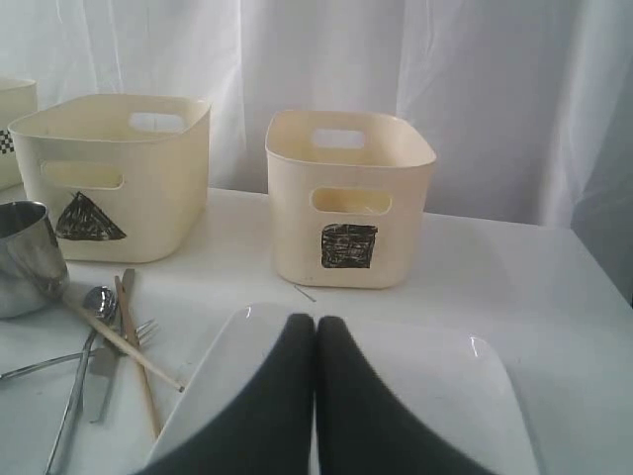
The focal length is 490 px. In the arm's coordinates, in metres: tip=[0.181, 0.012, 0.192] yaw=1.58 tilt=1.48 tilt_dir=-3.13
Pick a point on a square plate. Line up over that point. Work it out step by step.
Square plate: pixel (465, 397)
Where the gripper would land: below the image
Gap right in the image ≈ 0.127 m
Gap up in the image ≈ 0.201 m
Image right, in the arm's axes = (cos(yaw), sin(yaw)) = (cos(1.58), sin(1.58)) = (-0.009, 1.000)
Image up, in the arm's axes = (-sin(yaw), cos(yaw)) = (-1.000, -0.009)
Move = gap right × image right + gap up × image up = 0.127 × (-0.009, 1.000) + 0.201 × (-1.000, -0.009) = (-0.202, 0.125) m
Target = tip + move = (0.181, 0.012) + (-0.202, 0.125) = (-0.021, 0.137) m
Distance to move = √((-0.202)² + 0.125²) = 0.238 m
Already lined up (within 0.02 m)? 0.238 ≥ 0.02, so no
